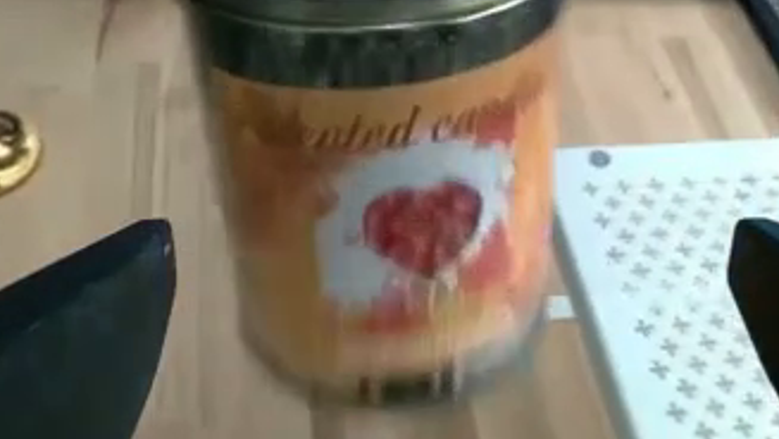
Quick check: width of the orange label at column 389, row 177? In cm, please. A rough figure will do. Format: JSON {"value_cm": 6}
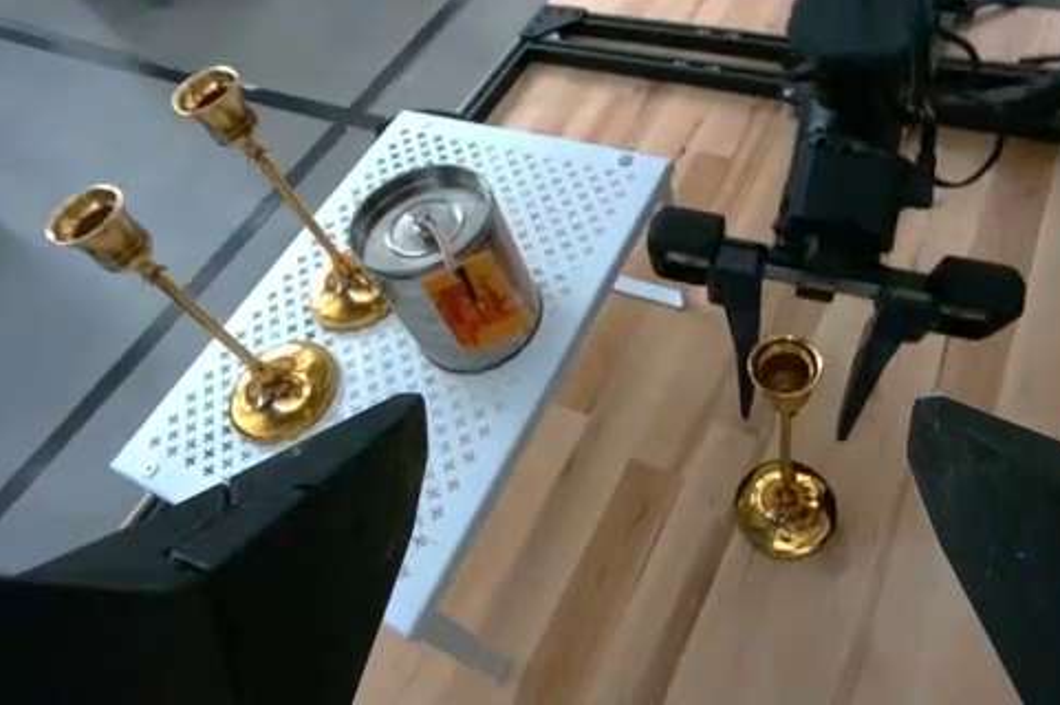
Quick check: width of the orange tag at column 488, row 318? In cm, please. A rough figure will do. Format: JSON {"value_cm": 4}
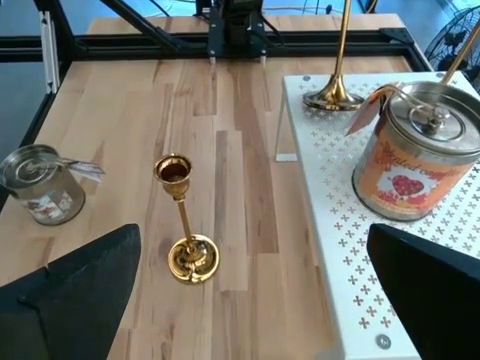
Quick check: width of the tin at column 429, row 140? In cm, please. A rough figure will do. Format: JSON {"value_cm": 8}
